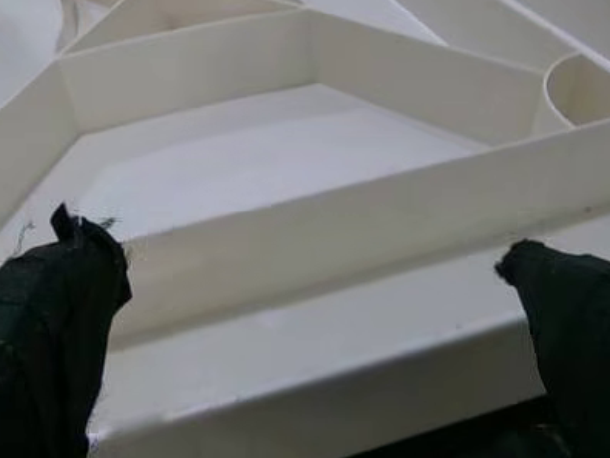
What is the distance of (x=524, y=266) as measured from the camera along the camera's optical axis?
103mm

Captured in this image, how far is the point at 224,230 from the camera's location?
0.14 metres

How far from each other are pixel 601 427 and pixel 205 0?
0.775ft

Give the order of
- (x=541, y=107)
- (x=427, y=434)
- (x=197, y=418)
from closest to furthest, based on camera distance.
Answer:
(x=197, y=418)
(x=427, y=434)
(x=541, y=107)

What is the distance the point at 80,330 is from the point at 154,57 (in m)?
0.16

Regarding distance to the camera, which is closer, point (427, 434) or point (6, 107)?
point (427, 434)

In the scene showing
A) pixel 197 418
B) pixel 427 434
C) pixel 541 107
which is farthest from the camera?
pixel 541 107

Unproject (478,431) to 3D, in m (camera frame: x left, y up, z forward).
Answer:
(-0.038, -0.044, 0.142)

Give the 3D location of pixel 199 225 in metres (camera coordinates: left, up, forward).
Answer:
(0.024, 0.001, 0.141)

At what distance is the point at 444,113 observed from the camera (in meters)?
0.22

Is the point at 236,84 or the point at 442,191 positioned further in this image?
the point at 236,84

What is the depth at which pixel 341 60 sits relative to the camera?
0.773ft

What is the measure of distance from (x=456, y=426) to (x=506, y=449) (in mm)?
11

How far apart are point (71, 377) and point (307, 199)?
76 millimetres

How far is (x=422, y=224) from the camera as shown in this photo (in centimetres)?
16.1

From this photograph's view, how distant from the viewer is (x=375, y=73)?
229mm

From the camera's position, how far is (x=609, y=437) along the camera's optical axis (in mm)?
79

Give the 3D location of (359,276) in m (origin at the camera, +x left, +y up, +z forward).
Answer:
(-0.014, -0.012, 0.165)

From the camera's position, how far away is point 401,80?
0.729 ft

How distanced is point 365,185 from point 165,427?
0.07 m

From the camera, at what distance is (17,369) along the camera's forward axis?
0.07 meters

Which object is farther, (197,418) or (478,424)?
(478,424)

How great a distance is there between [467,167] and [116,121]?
0.458ft
